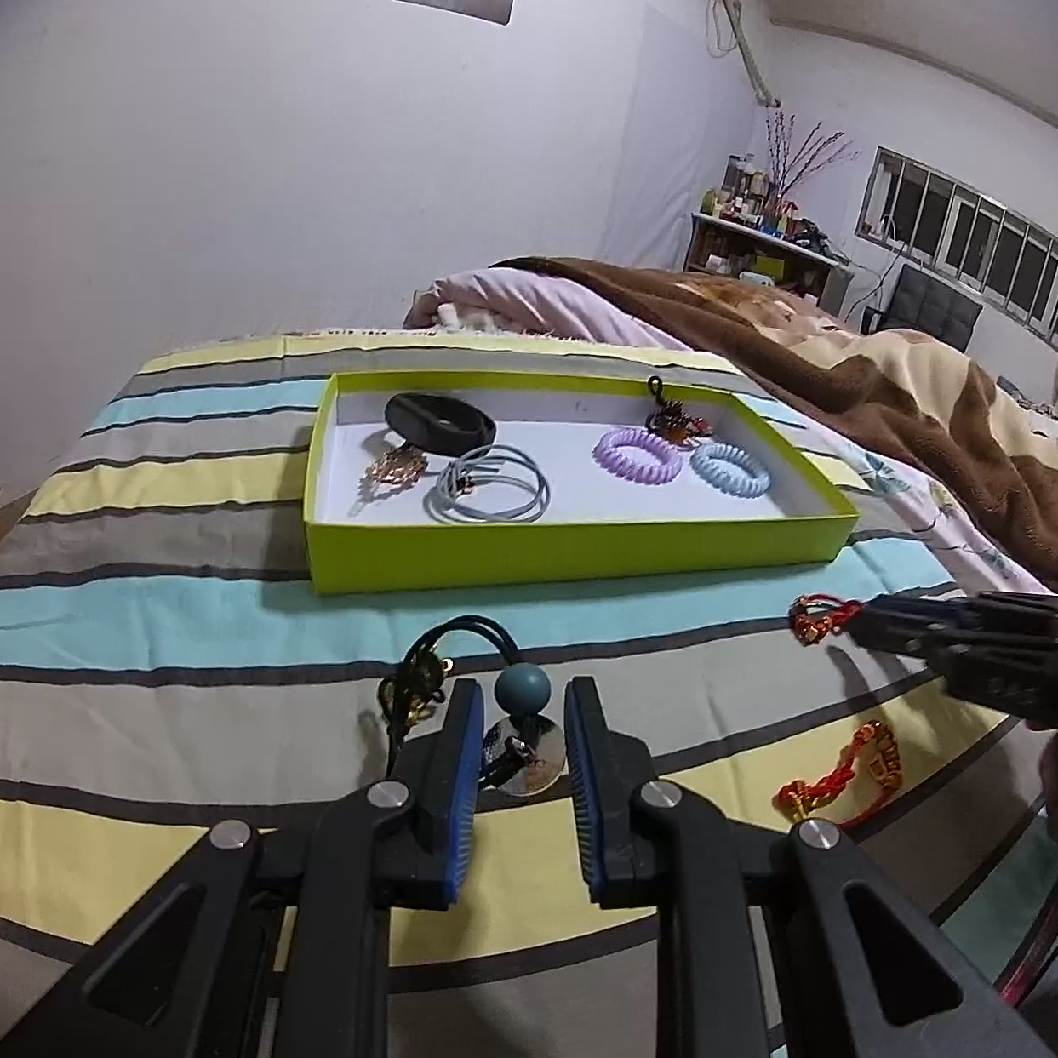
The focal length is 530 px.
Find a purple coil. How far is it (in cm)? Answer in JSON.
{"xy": [663, 466], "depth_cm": 29.3}
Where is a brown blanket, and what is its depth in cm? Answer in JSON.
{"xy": [900, 393], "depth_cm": 63.7}
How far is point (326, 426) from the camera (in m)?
0.251
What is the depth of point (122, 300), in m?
0.790
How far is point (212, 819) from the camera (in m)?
0.122
